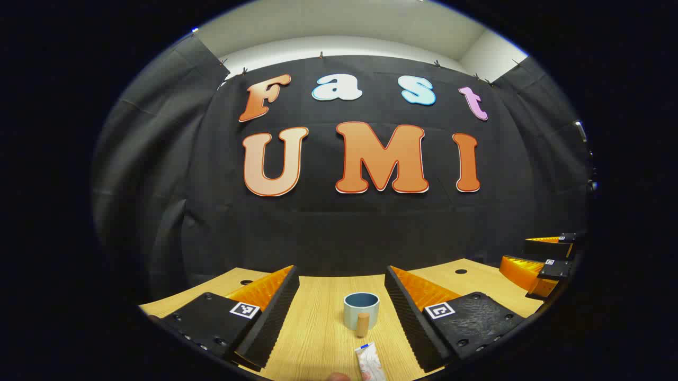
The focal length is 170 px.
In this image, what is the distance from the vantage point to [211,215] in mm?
660

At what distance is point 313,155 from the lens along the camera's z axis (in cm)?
67.8

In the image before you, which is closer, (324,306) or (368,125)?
(324,306)

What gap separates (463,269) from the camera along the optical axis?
1.641ft

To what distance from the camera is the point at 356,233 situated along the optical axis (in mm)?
670

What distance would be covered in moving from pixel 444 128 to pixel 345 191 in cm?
60.5

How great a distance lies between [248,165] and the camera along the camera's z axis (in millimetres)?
666

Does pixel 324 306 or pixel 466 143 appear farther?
pixel 466 143

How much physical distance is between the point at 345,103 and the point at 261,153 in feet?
1.492

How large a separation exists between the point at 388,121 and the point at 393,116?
44mm

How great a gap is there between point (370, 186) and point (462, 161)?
1.557ft

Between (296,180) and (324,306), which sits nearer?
(324,306)

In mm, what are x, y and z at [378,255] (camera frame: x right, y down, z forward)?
(169, 301, 668)

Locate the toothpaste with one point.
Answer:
(368,362)

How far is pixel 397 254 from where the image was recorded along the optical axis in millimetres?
665

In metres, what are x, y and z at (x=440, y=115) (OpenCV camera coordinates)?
(0.513, -0.453, 0.663)

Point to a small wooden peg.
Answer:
(362, 324)

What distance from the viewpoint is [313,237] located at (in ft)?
2.196

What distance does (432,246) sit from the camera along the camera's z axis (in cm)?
65.9

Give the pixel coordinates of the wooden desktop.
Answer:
(318, 338)
